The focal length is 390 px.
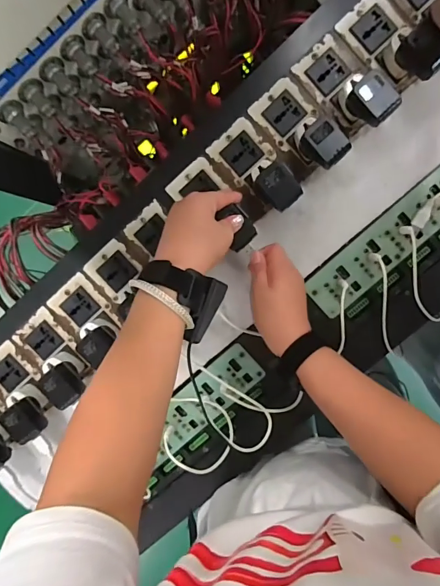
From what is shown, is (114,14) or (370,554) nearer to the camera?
(370,554)

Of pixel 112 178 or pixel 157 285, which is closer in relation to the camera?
pixel 157 285

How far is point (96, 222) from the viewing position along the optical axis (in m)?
0.558

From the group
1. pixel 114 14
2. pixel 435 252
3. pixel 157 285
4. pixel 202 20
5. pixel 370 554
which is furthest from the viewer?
pixel 202 20

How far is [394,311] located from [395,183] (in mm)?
162

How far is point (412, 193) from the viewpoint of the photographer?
1.557ft

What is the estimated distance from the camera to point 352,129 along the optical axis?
18.32 inches

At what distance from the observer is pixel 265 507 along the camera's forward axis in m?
0.412

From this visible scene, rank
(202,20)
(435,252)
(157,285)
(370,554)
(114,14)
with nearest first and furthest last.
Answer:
1. (370,554)
2. (157,285)
3. (114,14)
4. (435,252)
5. (202,20)

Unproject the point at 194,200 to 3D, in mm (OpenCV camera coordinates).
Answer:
(-24, -93, 391)

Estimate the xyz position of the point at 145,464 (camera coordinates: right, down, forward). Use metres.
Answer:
(-0.059, 0.139, 0.321)

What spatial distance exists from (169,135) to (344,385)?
415 millimetres

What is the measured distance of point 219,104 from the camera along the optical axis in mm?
517

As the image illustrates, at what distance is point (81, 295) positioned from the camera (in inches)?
20.88

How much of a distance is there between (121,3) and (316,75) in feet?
0.767

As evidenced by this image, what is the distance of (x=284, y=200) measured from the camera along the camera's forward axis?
0.435 meters

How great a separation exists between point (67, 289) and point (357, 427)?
39.6 cm

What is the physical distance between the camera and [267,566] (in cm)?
26.2

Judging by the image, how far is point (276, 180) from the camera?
428 millimetres

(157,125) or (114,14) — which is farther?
(157,125)

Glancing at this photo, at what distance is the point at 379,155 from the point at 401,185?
46 mm

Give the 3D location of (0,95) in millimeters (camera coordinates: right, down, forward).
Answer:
(-235, -213, 432)

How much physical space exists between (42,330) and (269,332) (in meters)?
0.325
